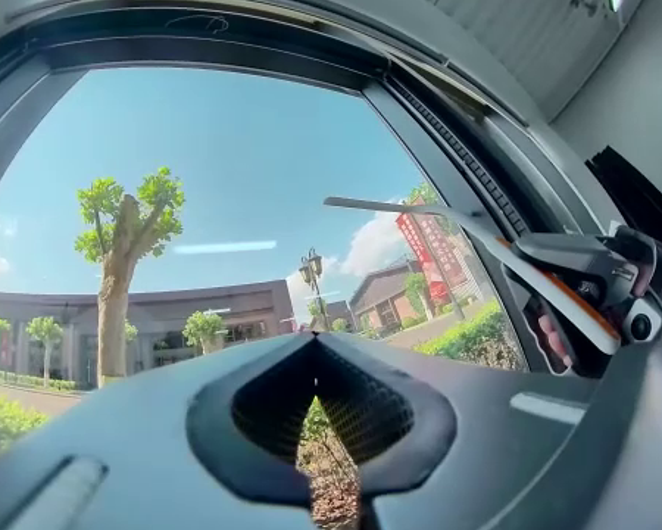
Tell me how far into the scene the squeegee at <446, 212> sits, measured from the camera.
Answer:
20.7 cm
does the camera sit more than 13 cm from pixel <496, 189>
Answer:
yes
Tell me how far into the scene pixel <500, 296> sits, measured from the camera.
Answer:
28.9 cm
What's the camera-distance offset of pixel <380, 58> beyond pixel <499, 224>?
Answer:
9.8 cm
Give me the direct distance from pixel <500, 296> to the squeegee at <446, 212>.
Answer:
18.6 cm
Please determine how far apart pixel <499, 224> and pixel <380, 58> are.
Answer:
44.8 cm
